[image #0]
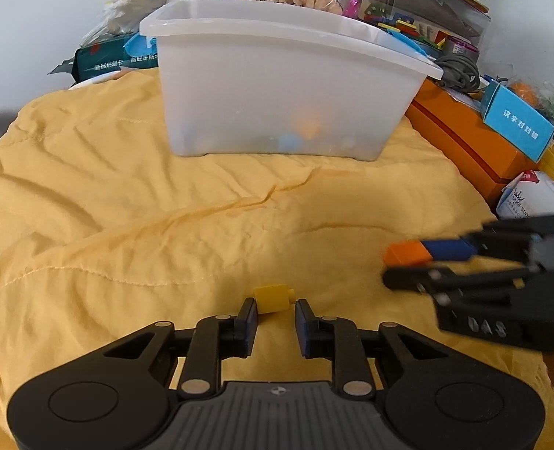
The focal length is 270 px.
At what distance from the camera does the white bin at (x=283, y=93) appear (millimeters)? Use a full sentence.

From the viewpoint of this photo, the white bin at (x=283, y=93) is 216 millimeters away.

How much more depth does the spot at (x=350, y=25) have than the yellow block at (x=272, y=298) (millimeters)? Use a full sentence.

Seen from the camera, the spot at (x=350, y=25) lies further off than the yellow block at (x=272, y=298) by about 140 millimeters.

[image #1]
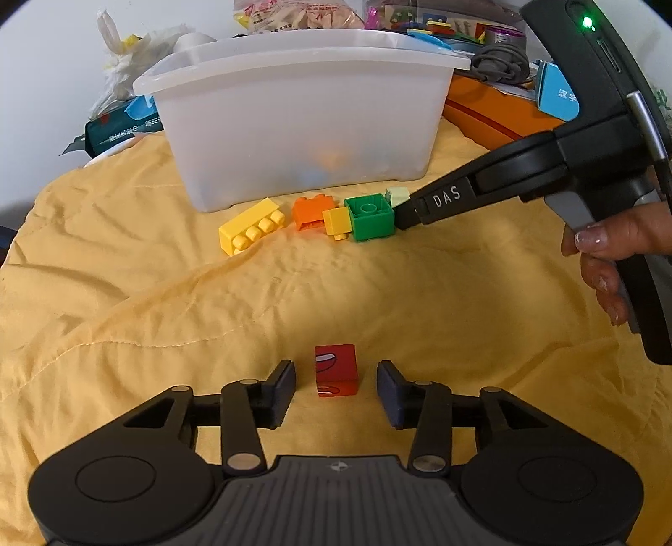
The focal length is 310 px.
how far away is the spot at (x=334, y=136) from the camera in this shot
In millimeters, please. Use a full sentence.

The camera is separated from the spot at (x=334, y=136) by 235 millimeters.

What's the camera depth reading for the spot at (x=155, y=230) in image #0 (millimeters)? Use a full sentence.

The range from the camera to the spot at (x=155, y=230) in image #0 is 180 millimeters.

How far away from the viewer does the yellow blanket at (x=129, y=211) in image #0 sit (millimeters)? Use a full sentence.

In camera coordinates, the yellow blanket at (x=129, y=211) in image #0 has a depth of 196 millimeters.

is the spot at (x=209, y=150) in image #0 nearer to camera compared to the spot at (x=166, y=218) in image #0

no

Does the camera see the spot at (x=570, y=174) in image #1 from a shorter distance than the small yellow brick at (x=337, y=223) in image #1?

yes

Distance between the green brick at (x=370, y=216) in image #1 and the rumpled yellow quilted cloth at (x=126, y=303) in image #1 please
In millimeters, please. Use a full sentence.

The Euclidean distance from the green brick at (x=370, y=216) in image #1 to the rumpled yellow quilted cloth at (x=126, y=303) in image #1 measures 179 millimeters.

